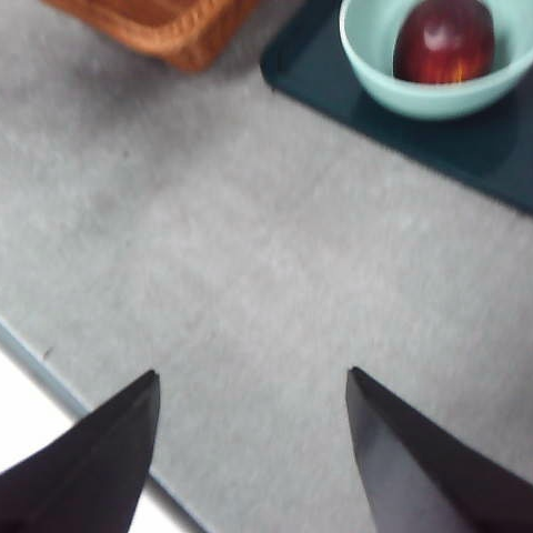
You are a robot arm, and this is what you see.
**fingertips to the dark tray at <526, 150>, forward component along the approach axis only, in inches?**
8.2 in

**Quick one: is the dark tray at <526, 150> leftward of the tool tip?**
no

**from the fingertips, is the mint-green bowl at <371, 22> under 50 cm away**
yes

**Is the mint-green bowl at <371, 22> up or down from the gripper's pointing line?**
up

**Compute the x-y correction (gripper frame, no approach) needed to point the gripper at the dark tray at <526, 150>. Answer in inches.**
6.6 in right, 1.0 in up

